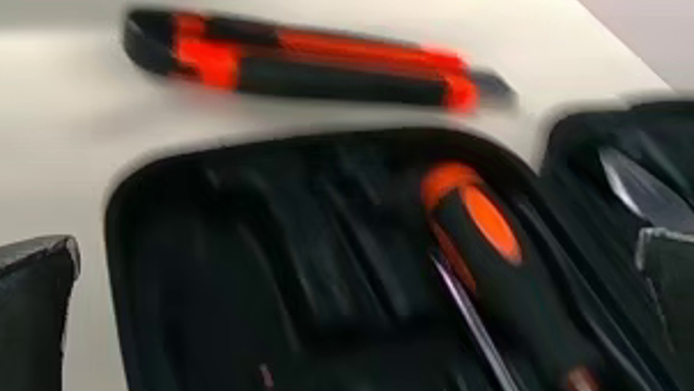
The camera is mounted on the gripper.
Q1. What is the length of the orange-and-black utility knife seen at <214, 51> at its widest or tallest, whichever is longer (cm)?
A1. 16.3

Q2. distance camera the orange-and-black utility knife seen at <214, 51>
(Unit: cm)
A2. 34.1

